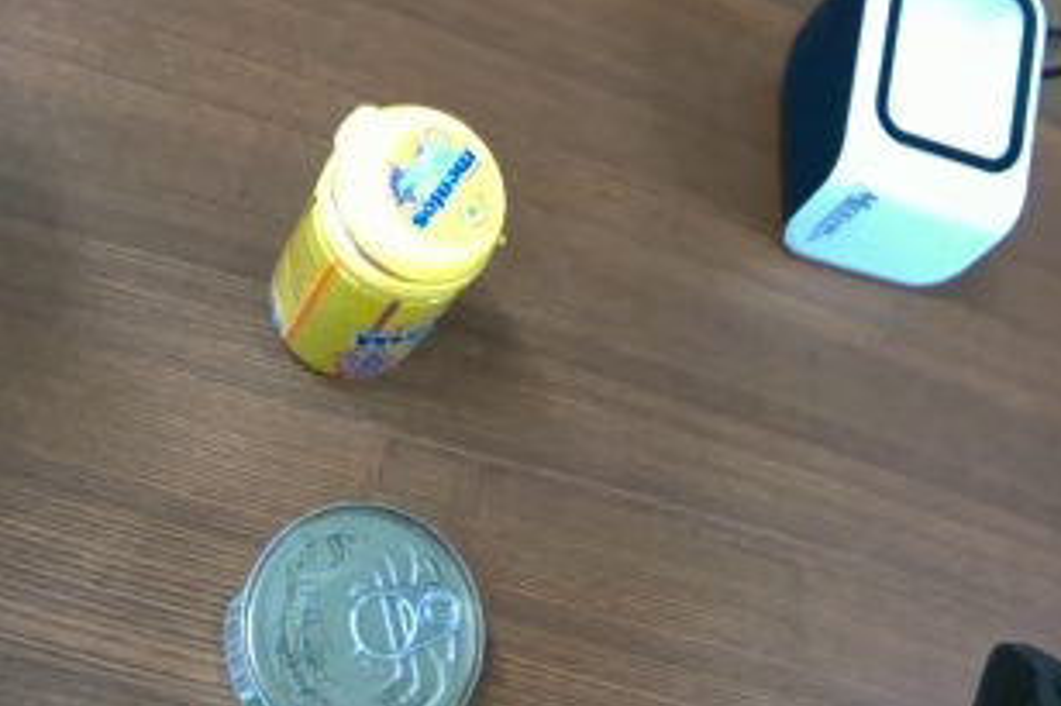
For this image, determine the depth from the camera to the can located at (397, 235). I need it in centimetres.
31.4 centimetres
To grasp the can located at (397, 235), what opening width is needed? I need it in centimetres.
5.3 centimetres
